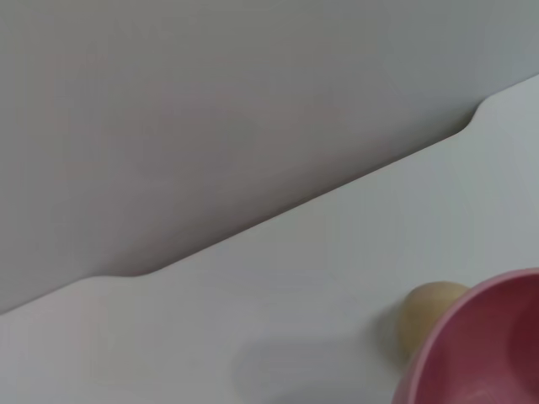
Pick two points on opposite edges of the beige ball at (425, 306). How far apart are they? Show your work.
True span ≈ 5.0 cm
Edges: (397, 340), (447, 281)
Apparent span = √((447 − 397)² + (340 − 281)²) = 77 px
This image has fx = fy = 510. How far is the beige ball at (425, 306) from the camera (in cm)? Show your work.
Depth = focal length × true span ÷ apparent span = 510 × 5.0 ÷ 77 = 33.1 cm
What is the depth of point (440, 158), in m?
0.464
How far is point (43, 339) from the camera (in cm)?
39.0
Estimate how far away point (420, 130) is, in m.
0.497
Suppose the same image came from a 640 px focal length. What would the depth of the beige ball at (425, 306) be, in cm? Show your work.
Depth = focal length × true span ÷ apparent span = 640 × 5.0 ÷ 77 = 41.6 cm
